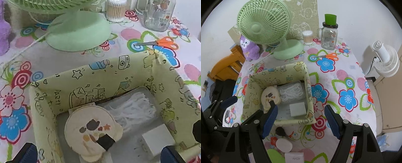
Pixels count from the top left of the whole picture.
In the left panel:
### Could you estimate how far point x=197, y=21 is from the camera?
roughly 624 mm

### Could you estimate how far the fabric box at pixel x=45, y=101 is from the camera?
roughly 205 mm

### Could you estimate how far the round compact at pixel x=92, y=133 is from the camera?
roughly 207 mm

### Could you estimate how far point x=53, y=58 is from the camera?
roughly 352 mm

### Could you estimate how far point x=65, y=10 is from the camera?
roughly 273 mm

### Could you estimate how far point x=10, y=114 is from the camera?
roughly 266 mm

